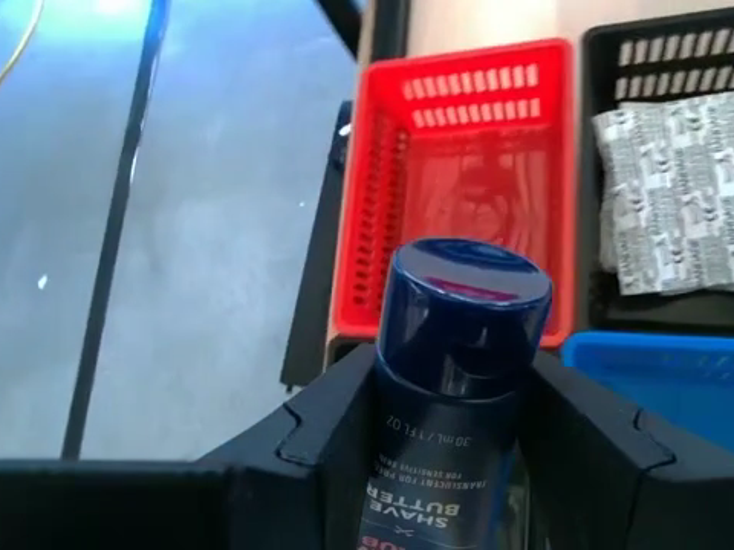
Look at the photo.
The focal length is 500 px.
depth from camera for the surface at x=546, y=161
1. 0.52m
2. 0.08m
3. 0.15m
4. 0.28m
4. 0.28m
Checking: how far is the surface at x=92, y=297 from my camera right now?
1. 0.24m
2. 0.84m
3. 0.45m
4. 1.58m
4. 1.58m
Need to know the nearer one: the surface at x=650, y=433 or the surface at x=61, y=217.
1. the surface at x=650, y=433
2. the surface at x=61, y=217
1. the surface at x=650, y=433
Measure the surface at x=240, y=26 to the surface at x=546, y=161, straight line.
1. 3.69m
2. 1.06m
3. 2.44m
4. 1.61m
4. 1.61m
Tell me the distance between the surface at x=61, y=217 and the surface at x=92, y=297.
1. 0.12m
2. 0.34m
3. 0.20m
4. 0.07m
2. 0.34m
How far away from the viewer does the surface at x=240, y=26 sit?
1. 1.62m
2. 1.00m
1. 1.62m
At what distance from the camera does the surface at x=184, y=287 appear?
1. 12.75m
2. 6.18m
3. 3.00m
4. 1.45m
4. 1.45m
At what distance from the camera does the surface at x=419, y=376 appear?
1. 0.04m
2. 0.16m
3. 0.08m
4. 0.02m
3. 0.08m
